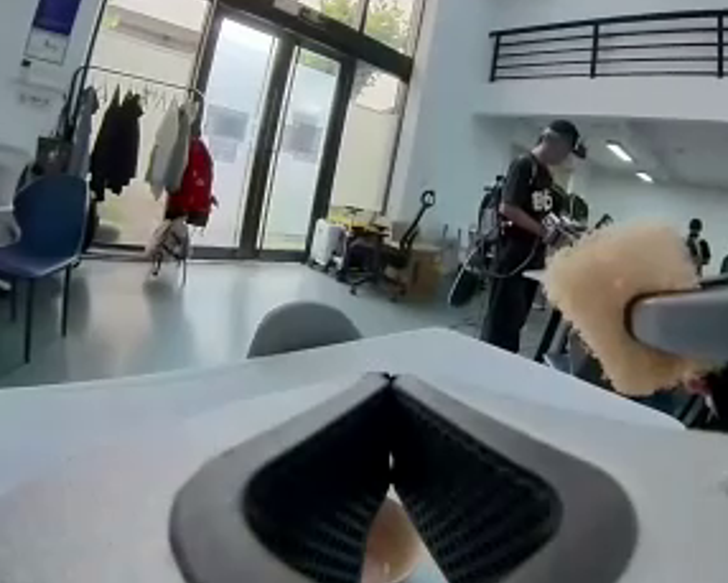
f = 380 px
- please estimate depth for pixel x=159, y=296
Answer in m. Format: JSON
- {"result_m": 2.71}
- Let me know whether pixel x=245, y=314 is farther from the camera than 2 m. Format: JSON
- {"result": true}
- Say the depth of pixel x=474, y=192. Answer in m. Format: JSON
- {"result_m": 5.29}
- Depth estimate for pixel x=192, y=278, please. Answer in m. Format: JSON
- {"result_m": 3.21}
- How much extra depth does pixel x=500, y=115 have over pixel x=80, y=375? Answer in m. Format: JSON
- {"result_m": 3.27}
